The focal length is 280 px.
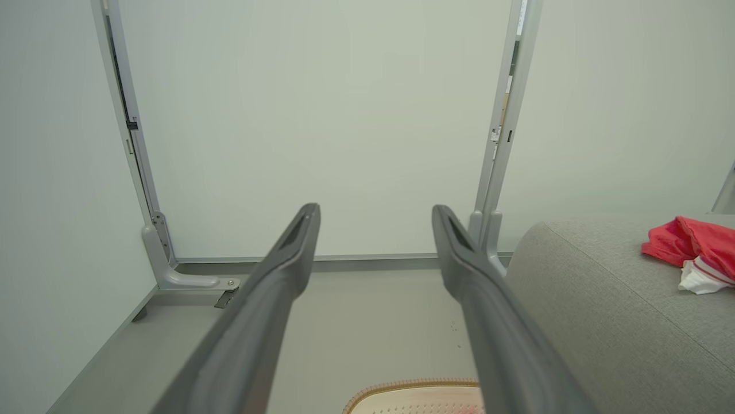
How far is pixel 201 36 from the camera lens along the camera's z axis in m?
0.64

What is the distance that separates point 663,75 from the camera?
799 millimetres

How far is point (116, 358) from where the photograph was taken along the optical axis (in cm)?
62.0

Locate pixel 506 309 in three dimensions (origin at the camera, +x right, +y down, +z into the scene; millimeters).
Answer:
(33, 26, 66)

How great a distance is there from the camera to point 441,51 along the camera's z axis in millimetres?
719

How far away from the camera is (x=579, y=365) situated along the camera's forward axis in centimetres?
47.0

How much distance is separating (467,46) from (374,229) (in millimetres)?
571

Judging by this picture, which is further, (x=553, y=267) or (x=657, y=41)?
(x=657, y=41)

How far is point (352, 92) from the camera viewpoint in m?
0.73

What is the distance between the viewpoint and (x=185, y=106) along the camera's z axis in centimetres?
69.7

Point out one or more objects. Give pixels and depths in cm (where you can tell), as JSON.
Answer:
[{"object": "red garment", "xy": [692, 244]}, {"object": "seat", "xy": [608, 298], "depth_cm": 44.4}]

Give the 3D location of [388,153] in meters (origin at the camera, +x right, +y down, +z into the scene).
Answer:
(0.058, -0.128, 0.803)

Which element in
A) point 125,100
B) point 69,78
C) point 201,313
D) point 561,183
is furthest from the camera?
point 561,183

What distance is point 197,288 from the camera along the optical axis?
754mm

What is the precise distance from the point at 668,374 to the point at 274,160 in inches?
33.52

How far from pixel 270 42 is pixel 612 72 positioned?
948 mm

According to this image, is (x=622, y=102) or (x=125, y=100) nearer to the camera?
(x=125, y=100)

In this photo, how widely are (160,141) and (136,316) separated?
468 mm
